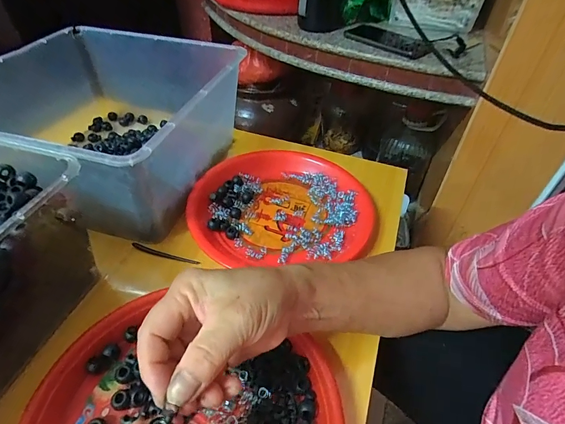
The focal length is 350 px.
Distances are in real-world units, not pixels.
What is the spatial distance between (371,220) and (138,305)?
28.5cm

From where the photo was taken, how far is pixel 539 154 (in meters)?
0.690

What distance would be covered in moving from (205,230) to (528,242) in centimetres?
31.5

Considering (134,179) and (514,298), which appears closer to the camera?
(514,298)

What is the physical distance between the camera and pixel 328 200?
479mm

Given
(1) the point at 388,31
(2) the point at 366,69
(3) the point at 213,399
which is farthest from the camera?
(1) the point at 388,31

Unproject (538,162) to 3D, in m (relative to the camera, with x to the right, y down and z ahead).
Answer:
(0.519, -0.101, 0.704)

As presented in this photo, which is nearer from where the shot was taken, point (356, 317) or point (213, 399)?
point (213, 399)

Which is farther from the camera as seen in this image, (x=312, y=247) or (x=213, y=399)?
(x=312, y=247)

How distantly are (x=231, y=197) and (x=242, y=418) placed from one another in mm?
264

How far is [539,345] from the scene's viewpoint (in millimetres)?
236

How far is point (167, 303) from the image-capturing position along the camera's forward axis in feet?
0.709

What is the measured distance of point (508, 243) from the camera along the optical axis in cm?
27.3

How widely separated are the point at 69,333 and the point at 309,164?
1.206ft

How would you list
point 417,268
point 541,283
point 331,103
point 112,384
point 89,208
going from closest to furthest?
point 541,283
point 112,384
point 417,268
point 89,208
point 331,103

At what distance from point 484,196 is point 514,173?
0.076m

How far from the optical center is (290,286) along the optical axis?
0.243 metres

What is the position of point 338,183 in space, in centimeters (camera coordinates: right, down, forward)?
(8.0, -4.1, 49.7)

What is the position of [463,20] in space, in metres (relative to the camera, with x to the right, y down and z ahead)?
(0.398, -0.421, 0.766)

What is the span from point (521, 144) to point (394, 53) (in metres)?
0.303

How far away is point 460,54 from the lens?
678 mm

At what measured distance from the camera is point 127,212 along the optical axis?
14.99 inches

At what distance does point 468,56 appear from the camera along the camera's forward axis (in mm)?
685
